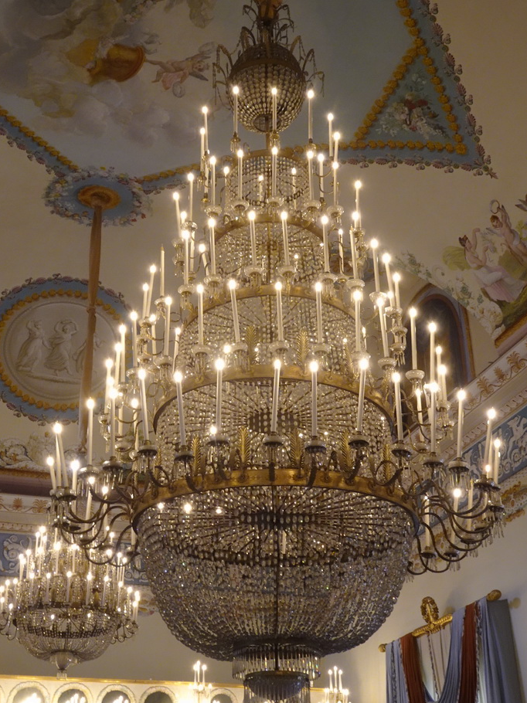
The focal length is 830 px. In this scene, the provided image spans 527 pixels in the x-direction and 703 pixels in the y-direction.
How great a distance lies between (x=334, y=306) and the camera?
4086 millimetres

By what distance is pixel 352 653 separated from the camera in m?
9.75

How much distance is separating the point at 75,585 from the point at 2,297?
4010 mm

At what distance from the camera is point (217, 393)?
3.20 m

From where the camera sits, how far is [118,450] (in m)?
3.87

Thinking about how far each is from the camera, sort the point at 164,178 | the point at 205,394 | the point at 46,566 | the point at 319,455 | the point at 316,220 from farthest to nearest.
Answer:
the point at 164,178 > the point at 46,566 > the point at 316,220 > the point at 205,394 > the point at 319,455

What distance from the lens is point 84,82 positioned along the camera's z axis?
23.0ft

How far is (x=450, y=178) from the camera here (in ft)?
24.6

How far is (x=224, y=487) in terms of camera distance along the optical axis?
3.25 metres

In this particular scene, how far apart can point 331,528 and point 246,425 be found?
67cm

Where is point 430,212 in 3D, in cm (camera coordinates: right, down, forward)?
(159, -132, 790)

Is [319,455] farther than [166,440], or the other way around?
[166,440]

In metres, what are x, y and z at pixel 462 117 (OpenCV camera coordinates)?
(1.66, -1.96, 6.97)

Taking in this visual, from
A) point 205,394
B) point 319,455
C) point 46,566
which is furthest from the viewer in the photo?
point 46,566

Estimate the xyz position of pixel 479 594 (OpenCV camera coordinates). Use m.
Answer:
(1.96, 2.21, 7.52)

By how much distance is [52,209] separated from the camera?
8.51 m

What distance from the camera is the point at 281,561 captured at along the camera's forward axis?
128 inches

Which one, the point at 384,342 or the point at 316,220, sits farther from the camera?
the point at 316,220

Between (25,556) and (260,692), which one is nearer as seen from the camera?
(260,692)

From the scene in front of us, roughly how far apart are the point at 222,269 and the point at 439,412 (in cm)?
138

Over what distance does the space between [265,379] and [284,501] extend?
25.2 inches

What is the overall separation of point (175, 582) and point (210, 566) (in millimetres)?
168

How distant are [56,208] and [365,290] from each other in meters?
3.50
